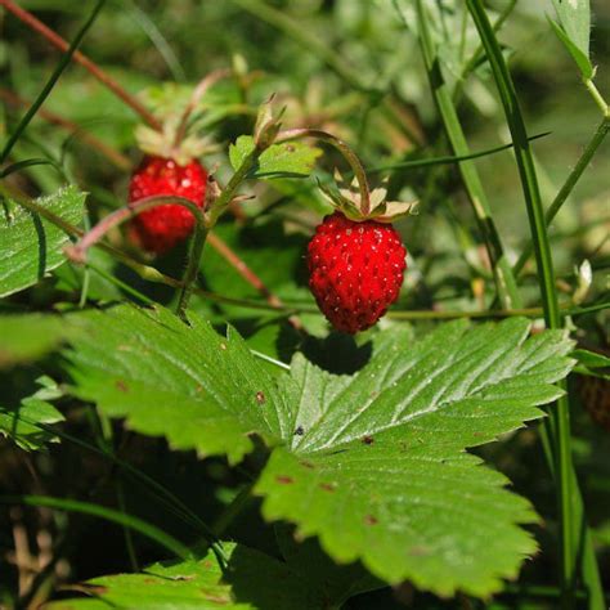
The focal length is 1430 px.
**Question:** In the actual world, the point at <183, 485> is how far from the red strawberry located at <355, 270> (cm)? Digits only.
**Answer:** 4.2

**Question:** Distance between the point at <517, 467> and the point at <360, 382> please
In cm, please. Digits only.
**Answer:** 5.1

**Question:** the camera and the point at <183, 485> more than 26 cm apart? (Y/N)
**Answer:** N

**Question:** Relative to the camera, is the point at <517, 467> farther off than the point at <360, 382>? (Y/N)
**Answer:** Y

